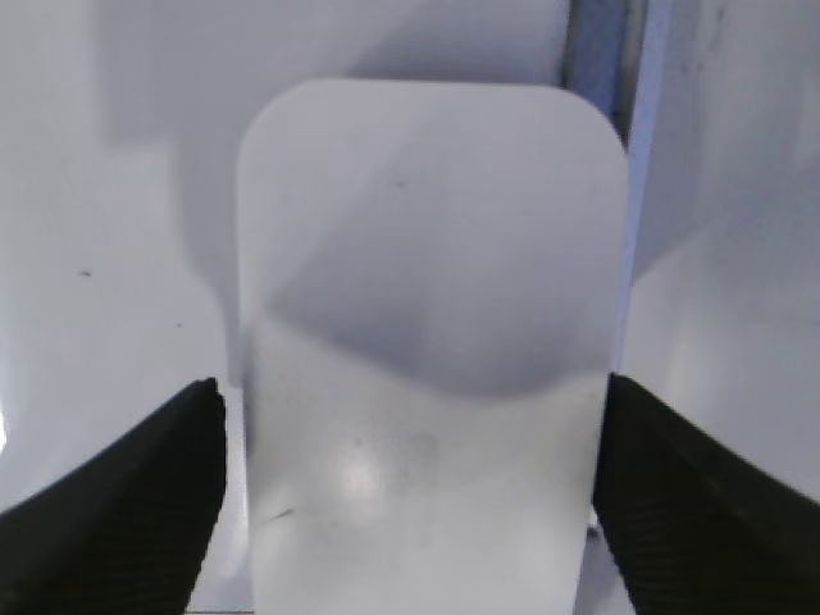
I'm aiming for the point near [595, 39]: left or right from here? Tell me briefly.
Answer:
Right!
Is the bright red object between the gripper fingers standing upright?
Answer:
The object between the gripper fingers is not red; it is white or pale grey.
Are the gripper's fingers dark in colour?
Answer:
Yes, the gripper's fingers are black or very dark.
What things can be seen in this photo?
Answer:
There are two dark gripper fingers, a pale object with rounded corners between them, a bluish strip behind it, and a pale surface.
